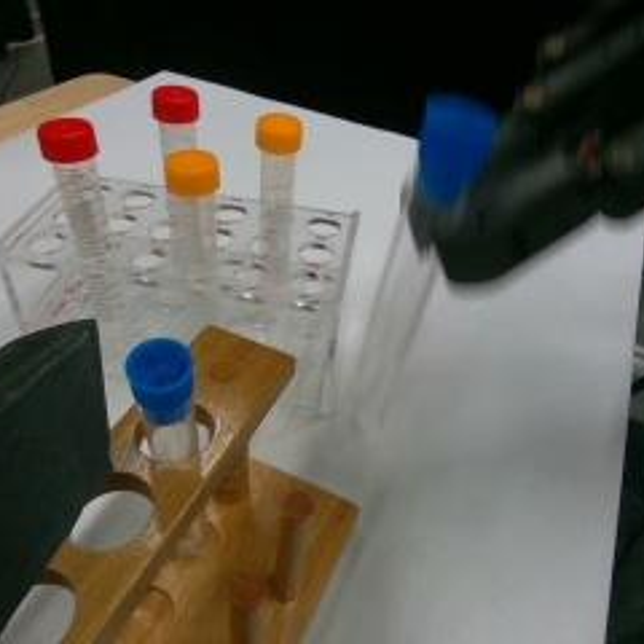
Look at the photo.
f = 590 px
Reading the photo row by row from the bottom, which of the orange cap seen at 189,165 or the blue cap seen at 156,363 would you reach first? the blue cap
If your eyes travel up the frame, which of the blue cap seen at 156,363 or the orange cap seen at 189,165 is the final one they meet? the orange cap
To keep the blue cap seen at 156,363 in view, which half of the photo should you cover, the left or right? right
